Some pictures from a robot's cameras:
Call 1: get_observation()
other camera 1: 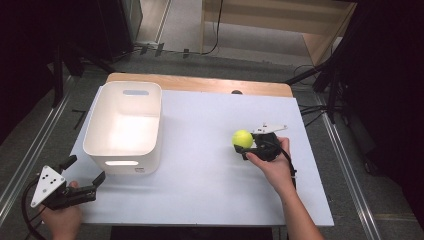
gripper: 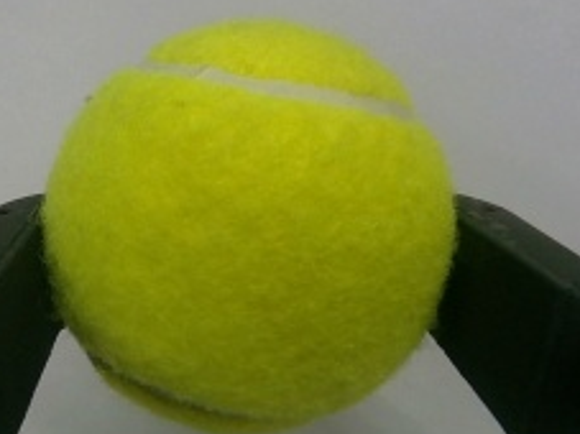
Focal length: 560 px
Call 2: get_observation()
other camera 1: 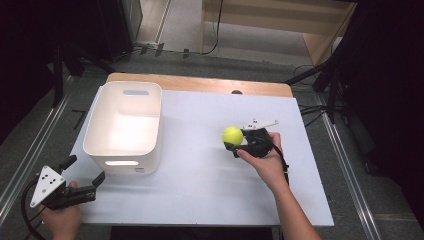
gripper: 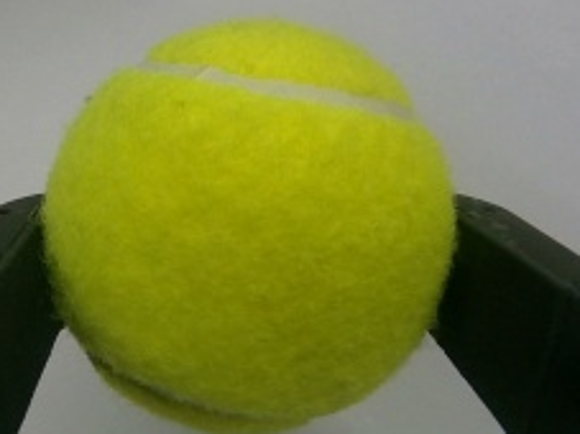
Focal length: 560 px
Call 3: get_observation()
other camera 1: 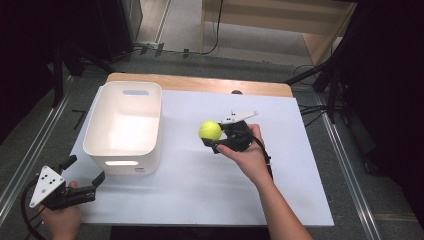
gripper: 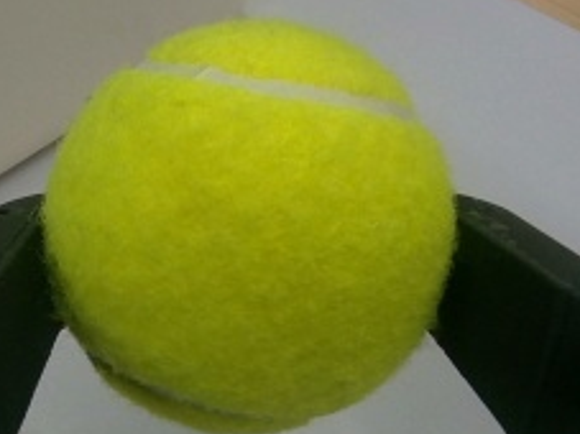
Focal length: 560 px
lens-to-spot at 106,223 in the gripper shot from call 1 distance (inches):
3
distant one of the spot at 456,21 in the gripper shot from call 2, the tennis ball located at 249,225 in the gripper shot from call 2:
spot at 456,21 in the gripper shot from call 2
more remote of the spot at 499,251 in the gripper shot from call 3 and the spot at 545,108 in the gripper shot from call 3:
spot at 545,108 in the gripper shot from call 3
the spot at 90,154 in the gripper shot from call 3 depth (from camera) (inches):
3
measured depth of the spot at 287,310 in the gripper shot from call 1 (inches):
3
